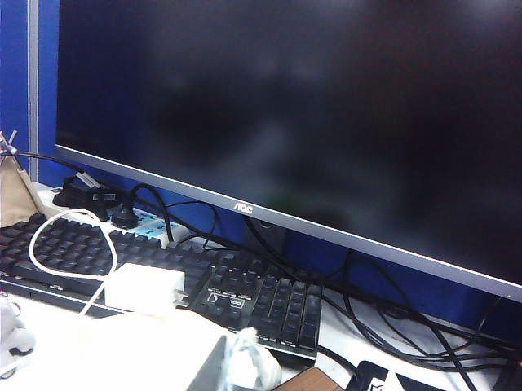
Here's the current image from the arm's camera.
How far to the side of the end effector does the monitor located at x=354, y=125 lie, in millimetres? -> Right: 92 millimetres.
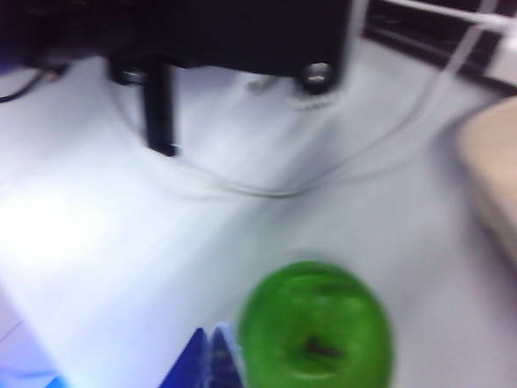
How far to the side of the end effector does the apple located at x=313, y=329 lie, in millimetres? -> Right: 40 millimetres.
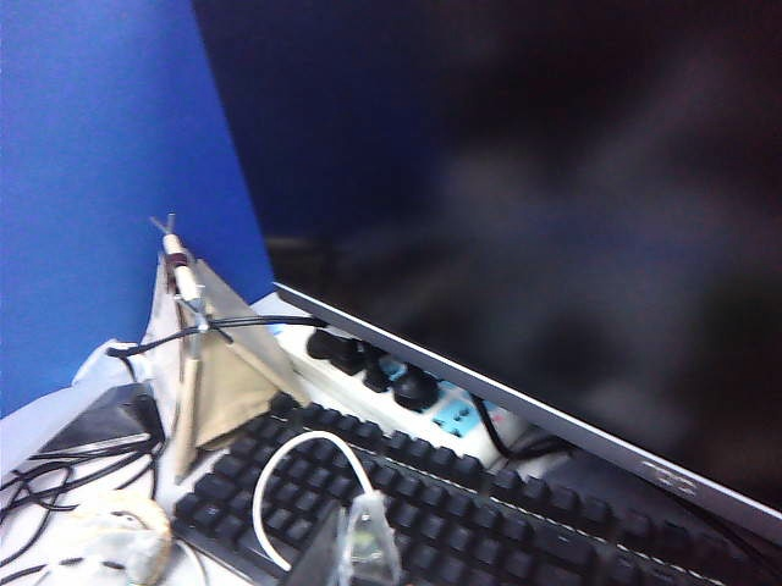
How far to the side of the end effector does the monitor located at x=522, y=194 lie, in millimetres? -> Right: 57 millimetres.
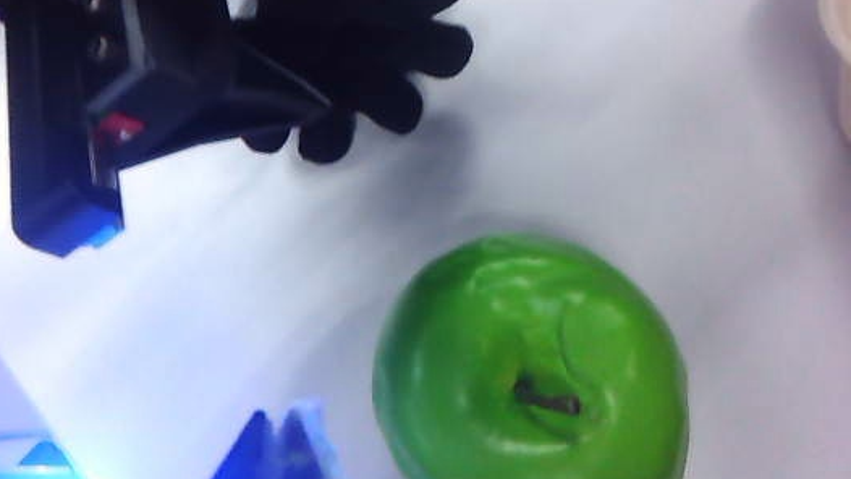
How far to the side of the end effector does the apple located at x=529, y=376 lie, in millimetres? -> Right: 53 millimetres.
